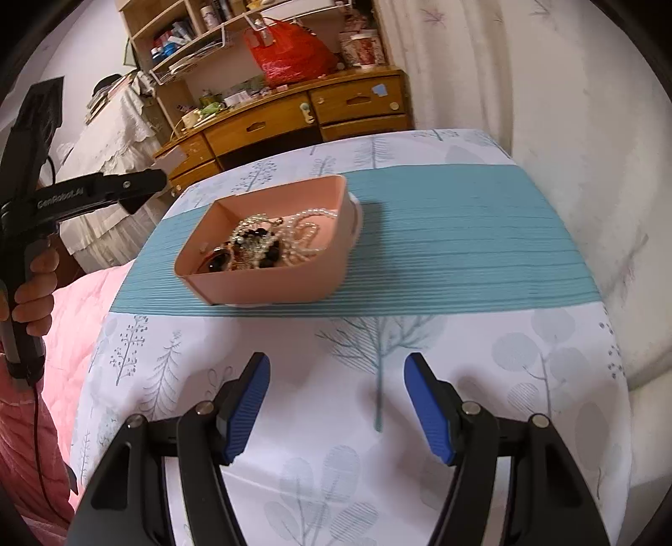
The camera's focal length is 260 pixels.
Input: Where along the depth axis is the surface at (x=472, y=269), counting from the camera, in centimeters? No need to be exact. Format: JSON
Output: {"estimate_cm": 19}
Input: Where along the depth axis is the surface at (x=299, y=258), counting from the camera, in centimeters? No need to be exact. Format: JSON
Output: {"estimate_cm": 25}
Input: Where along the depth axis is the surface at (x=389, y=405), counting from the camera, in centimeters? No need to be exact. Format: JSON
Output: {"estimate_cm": 15}
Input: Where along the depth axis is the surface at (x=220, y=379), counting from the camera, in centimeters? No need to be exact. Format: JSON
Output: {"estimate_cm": 19}
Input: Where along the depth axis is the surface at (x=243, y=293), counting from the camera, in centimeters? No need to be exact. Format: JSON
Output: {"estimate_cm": 22}
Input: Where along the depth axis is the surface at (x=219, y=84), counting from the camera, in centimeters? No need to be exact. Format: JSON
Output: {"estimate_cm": 103}
